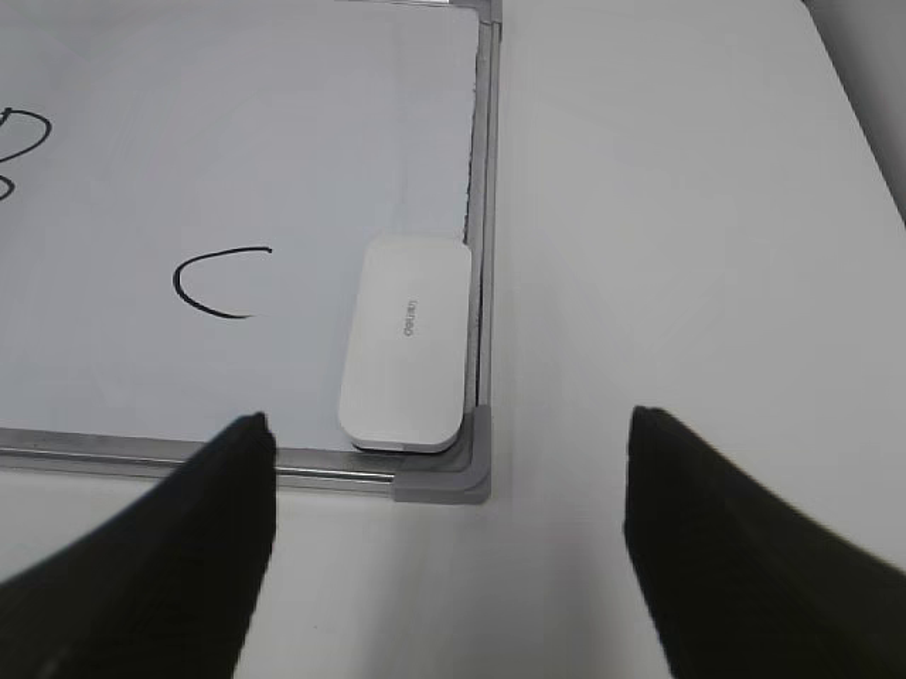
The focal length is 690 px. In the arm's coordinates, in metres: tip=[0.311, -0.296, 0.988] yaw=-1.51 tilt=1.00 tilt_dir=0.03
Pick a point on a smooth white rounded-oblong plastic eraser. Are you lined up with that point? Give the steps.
Smooth white rounded-oblong plastic eraser: pixel (404, 375)
Where the gripper would land, going straight down: (416, 646)
Offset right in the image ≈ -0.008 m
Offset up in the image ≈ 0.124 m
Image right, in the arm's axes = (cos(yaw), sin(yaw)) = (cos(-1.51), sin(-1.51)) = (0.061, -0.998)
Image up, in the arm's axes = (-sin(yaw), cos(yaw)) = (0.998, 0.061)
Move = offset right * image right + offset up * image up = -0.008 * (0.061, -0.998) + 0.124 * (0.998, 0.061) = (0.123, 0.016) m
New position = tip + move = (0.311, -0.296) + (0.123, 0.016) = (0.434, -0.280) m
Distance to move = sqrt(0.123^2 + 0.016^2) = 0.124 m
Lined up (within 0.02 m)? 0.124 >= 0.02, so no
